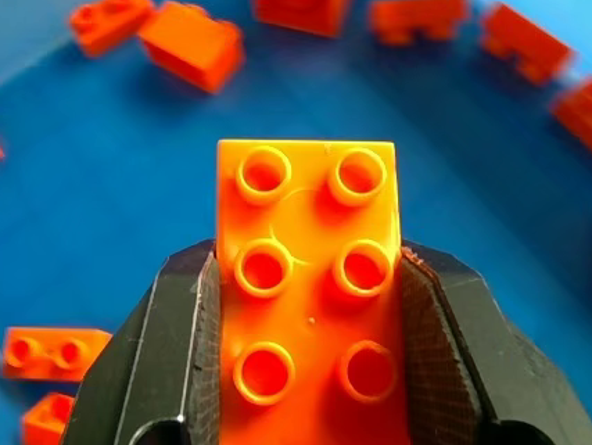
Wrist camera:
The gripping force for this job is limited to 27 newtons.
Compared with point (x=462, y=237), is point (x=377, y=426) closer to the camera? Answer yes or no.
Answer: Yes.
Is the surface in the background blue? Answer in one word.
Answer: Yes
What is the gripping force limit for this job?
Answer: The gripping force limit is 27 newtons.
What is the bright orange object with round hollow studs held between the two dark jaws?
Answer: A toy building brick
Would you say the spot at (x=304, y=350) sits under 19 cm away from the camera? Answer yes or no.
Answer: Yes.
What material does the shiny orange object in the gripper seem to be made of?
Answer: Plastic
